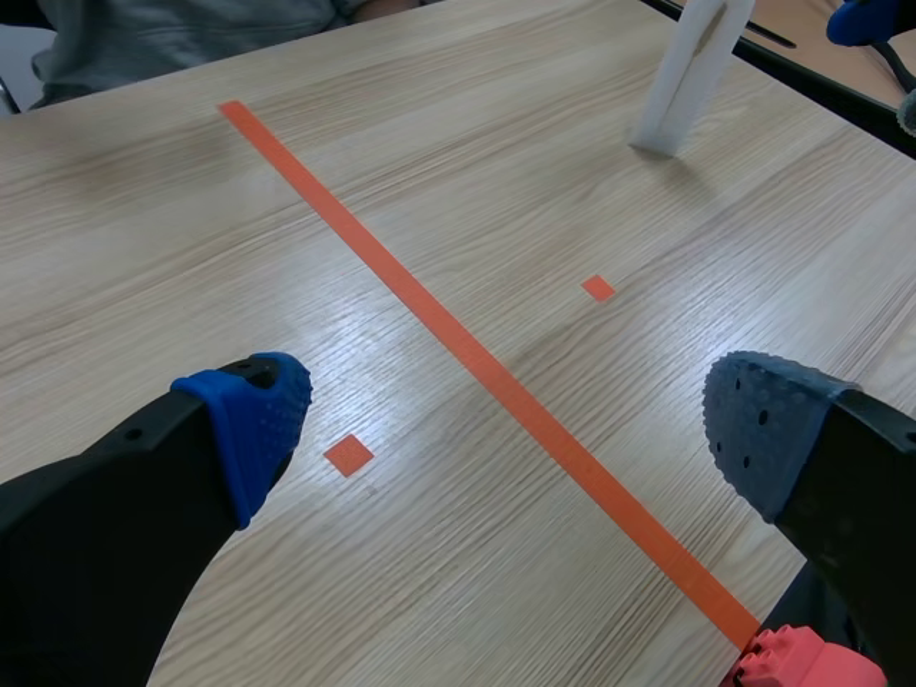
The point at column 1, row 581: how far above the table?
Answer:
23.1 cm
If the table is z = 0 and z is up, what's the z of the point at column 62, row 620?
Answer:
22.1 cm
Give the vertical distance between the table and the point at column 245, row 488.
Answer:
19.8 cm
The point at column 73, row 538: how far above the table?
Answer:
22.5 cm
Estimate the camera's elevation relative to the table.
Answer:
29.6 cm
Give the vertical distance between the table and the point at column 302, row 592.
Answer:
0.0 cm
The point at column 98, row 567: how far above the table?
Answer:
22.0 cm
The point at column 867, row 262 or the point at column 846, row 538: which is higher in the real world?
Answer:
The point at column 846, row 538
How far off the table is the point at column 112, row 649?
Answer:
21.1 cm
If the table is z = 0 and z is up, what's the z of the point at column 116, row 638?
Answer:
21.1 cm
